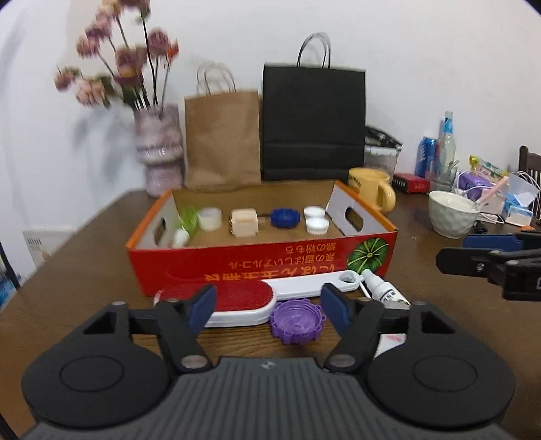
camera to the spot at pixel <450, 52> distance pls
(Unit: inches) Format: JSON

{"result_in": 20.9}

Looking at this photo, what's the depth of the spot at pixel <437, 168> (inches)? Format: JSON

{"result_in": 24.8}

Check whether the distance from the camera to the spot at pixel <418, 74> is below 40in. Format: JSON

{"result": true}

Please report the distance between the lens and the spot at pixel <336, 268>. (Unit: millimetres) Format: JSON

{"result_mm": 299}

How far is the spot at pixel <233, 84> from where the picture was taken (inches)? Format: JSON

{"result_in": 24.2}

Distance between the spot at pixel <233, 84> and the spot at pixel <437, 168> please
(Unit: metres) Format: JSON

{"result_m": 0.645}

